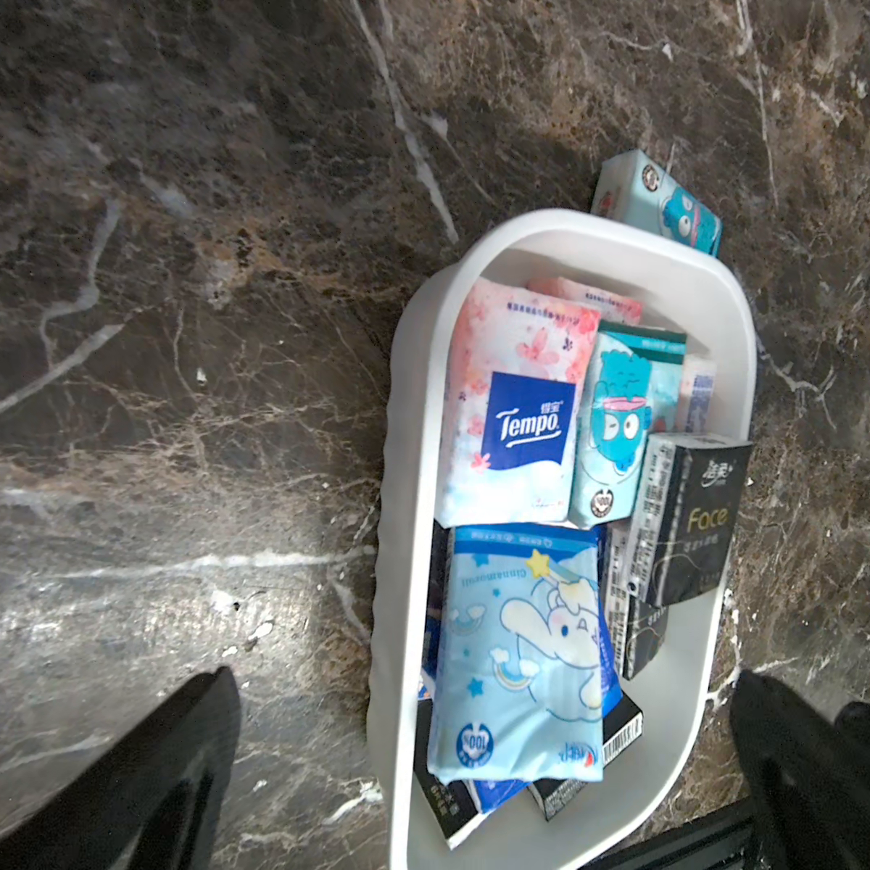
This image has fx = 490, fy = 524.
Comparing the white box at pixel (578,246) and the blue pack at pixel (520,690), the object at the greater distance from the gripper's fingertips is the white box.
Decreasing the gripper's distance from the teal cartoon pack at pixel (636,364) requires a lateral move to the right.
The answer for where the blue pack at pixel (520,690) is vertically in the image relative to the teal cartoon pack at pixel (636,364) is down.
